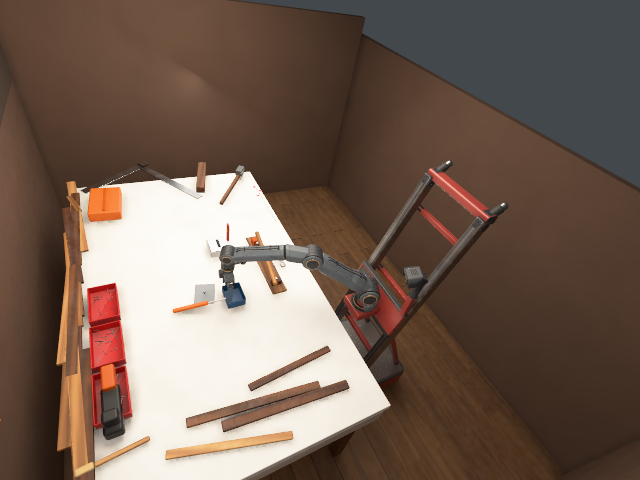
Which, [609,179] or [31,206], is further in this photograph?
[31,206]

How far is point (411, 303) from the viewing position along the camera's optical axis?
1838mm

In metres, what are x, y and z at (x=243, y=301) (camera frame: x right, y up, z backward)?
(-0.419, -0.337, -1.915)

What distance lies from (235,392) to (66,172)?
2.552 m

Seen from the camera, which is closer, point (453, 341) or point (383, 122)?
point (453, 341)

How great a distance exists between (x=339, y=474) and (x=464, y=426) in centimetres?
96.5

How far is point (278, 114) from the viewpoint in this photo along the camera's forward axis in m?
3.471

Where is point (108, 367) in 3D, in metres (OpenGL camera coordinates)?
(-0.895, -0.540, -1.479)

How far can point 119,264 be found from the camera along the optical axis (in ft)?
6.535

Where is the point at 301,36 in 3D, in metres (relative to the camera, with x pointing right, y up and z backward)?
(-0.163, 1.790, -3.074)

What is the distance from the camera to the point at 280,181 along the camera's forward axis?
4.044 m

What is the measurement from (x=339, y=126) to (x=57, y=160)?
8.721 ft

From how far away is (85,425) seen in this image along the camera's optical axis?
1368 millimetres

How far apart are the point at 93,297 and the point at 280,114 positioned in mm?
2429

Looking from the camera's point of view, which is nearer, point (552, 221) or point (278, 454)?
point (278, 454)

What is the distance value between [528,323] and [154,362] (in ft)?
7.554

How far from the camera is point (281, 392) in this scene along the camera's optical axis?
5.263 feet

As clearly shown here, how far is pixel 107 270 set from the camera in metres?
1.946

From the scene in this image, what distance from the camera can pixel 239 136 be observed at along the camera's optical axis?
3.438 m

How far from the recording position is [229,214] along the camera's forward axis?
8.175ft

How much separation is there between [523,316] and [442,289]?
0.714m

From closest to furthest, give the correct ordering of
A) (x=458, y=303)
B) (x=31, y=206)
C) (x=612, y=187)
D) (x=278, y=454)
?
1. (x=278, y=454)
2. (x=612, y=187)
3. (x=31, y=206)
4. (x=458, y=303)

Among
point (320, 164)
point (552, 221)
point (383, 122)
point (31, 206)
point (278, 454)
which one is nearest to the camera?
point (278, 454)
